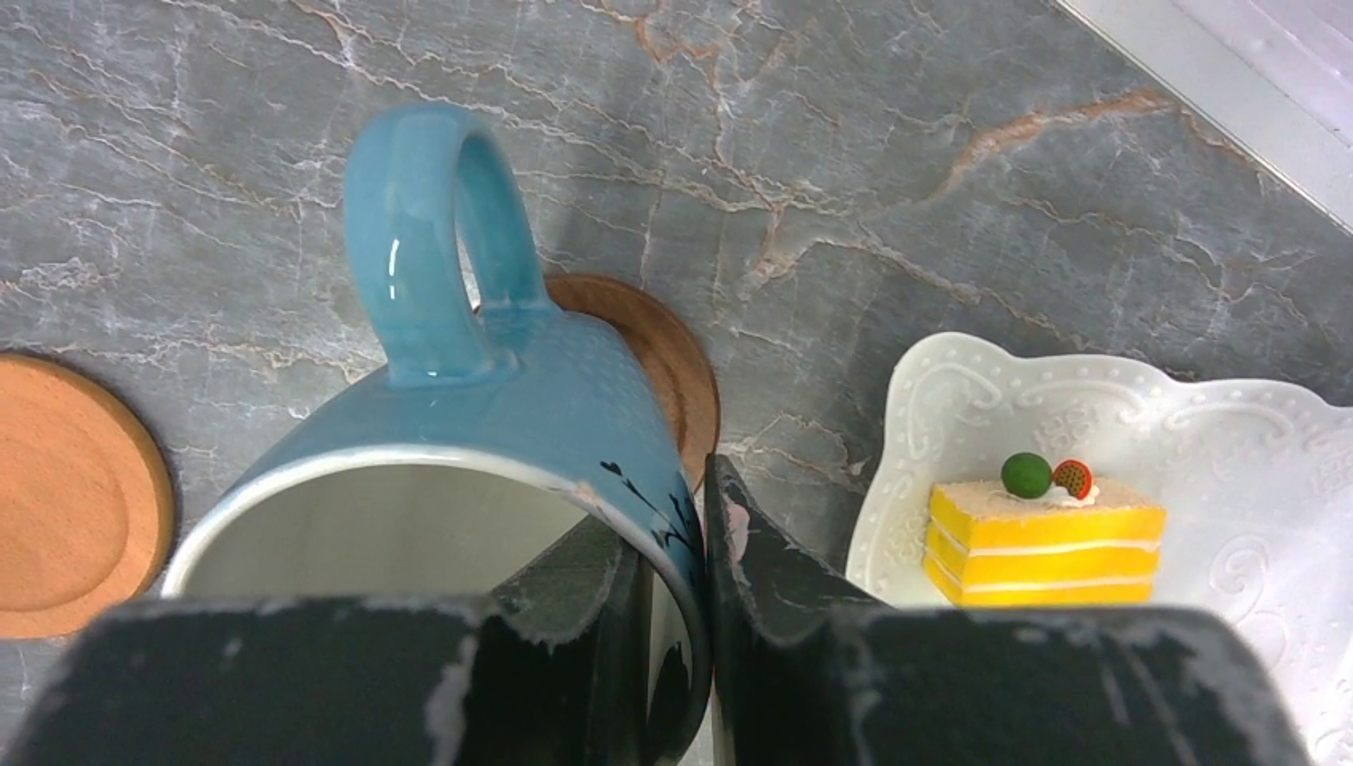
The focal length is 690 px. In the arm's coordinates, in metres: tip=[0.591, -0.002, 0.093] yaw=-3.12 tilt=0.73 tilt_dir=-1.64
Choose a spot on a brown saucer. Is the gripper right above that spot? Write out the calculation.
Brown saucer: at (599, 296)
Spot straight below the gripper: (678, 471)
Error right in the picture ≈ -0.018 m
Error up in the picture ≈ 0.036 m
Picture right, in the arm's axes = (cos(yaw), sin(yaw)) = (cos(-3.12), sin(-3.12)) = (-1.000, -0.022)
Picture up, in the arm's axes = (-sin(yaw), cos(yaw)) = (0.022, -1.000)
Move = error right × picture right + error up × picture up = -0.018 × (-1.000, -0.022) + 0.036 × (0.022, -1.000) = (0.019, -0.036) m
Goal = tip + move = (0.591, -0.002) + (0.019, -0.036) = (0.610, -0.038) m
Length of the move = √(0.019² + (-0.036)²) = 0.041 m
Lined up (within 0.02 m)? 0.041 ≥ 0.02, so no
